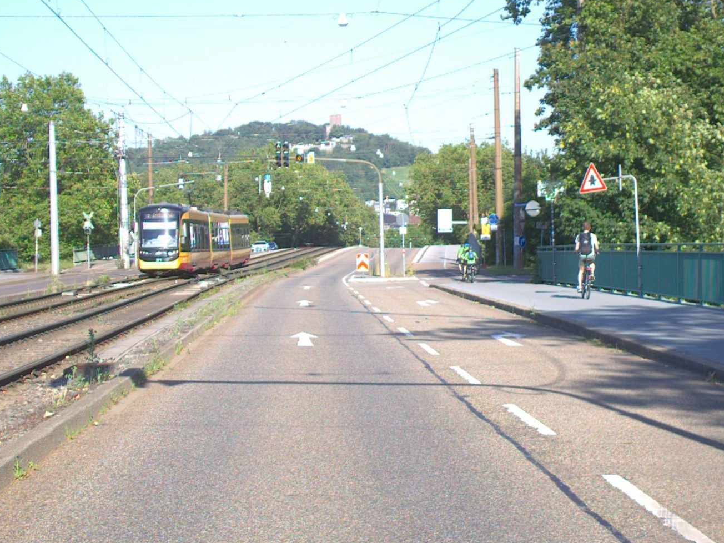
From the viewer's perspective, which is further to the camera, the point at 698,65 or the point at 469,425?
the point at 698,65

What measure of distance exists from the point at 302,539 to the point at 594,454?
4885mm

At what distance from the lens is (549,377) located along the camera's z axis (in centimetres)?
2285

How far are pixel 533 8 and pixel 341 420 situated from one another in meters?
61.6

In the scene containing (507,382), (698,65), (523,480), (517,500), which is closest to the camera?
(517,500)

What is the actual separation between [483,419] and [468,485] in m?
4.77

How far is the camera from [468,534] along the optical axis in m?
10.3

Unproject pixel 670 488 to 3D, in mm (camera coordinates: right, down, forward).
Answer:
(1997, 1397, 12337)

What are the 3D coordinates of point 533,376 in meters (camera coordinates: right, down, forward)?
(2.09, 1.27, 23.22)

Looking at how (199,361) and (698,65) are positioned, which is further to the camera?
(698,65)

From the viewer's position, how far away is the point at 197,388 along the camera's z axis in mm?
20359

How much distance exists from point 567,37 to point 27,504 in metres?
69.6

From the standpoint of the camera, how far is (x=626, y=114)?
2350 inches

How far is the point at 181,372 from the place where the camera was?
2326cm

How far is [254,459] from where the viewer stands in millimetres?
13635

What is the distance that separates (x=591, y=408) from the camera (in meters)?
18.6

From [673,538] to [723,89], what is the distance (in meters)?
55.7

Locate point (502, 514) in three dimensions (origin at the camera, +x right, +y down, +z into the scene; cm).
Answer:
(81, 140, 1104)

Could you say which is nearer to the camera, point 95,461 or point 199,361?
point 95,461

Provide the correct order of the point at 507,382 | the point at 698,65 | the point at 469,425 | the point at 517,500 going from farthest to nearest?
1. the point at 698,65
2. the point at 507,382
3. the point at 469,425
4. the point at 517,500

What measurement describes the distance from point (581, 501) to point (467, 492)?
2.53 feet

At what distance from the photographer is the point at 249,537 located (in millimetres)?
10009

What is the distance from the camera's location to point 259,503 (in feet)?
37.3
